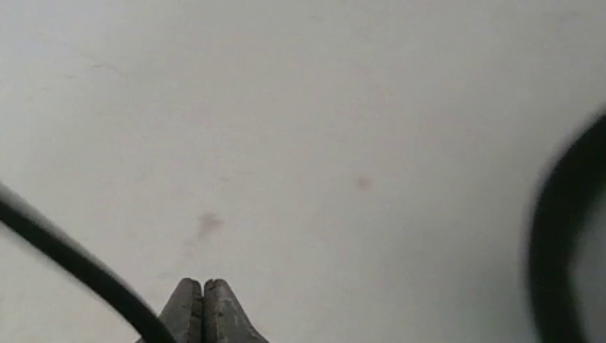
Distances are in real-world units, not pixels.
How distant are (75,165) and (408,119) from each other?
0.171 meters

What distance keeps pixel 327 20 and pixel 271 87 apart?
0.155ft

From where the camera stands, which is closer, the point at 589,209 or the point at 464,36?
the point at 589,209

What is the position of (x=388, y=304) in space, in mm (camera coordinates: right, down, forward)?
(32, 52, 246)

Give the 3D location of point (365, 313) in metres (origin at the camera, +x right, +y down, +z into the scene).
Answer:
(0.024, 0.055, 0.246)

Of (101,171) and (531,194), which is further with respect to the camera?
(101,171)

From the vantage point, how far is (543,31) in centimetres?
29.9

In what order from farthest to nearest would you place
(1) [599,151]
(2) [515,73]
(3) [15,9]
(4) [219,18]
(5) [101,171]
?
(3) [15,9] → (4) [219,18] → (5) [101,171] → (2) [515,73] → (1) [599,151]

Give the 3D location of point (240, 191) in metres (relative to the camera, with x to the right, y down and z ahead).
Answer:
(-0.029, 0.009, 0.289)

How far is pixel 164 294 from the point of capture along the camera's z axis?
26.9 cm

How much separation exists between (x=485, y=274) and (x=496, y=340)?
0.085ft

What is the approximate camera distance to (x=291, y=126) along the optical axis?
0.991 feet

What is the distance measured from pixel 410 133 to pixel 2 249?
209 mm

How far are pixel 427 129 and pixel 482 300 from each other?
0.264 feet

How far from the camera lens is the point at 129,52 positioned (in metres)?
0.356

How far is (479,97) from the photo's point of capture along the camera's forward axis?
28.8 centimetres

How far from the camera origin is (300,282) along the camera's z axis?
25.8 cm

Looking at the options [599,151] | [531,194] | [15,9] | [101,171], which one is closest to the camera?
[599,151]

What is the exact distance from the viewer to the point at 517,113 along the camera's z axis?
279mm

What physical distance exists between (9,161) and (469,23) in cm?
25.1

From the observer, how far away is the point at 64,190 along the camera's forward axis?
12.35 inches

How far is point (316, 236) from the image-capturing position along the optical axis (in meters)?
0.268
